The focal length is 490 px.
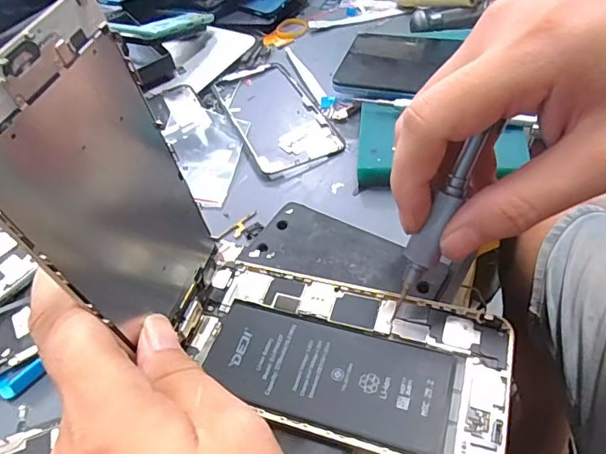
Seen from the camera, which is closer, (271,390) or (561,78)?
(561,78)

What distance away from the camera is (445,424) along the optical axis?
0.204m

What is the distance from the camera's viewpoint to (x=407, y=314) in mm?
239

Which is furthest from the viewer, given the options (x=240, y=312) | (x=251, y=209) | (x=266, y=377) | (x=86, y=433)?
(x=251, y=209)

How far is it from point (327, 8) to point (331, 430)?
0.423 meters

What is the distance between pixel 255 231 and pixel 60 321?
0.155m

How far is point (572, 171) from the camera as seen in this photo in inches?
6.95

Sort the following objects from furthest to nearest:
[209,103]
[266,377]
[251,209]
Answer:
1. [209,103]
2. [251,209]
3. [266,377]

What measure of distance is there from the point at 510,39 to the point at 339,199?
0.539 ft

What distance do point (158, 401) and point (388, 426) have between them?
0.100 meters

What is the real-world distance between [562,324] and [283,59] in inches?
15.43

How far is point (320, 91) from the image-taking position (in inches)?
15.56

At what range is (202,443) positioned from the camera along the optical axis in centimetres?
15.3

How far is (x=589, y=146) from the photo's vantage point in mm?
172

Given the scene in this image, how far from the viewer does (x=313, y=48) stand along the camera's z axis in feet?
1.463

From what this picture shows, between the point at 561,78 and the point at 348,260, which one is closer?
the point at 561,78

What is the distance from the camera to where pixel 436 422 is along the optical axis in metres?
0.205

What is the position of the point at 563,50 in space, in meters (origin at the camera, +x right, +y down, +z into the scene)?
(0.087, -0.059, 0.162)

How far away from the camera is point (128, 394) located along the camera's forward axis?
0.156m

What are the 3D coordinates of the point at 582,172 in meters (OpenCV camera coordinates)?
(0.101, -0.020, 0.175)

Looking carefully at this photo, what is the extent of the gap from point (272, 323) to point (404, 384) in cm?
7.1

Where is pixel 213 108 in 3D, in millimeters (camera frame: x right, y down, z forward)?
(-74, -98, 400)
